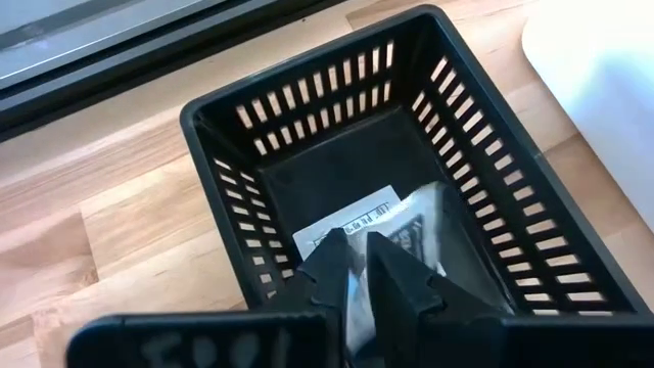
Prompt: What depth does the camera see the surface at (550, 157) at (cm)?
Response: 17.1 cm

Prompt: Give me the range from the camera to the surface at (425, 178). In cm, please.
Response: 16.6 cm

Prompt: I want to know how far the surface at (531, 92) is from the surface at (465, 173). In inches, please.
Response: 2.9 in

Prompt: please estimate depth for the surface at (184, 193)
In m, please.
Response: 0.172 m

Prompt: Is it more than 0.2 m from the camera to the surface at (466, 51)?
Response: Nope

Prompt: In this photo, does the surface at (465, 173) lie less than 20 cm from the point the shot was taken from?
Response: Yep

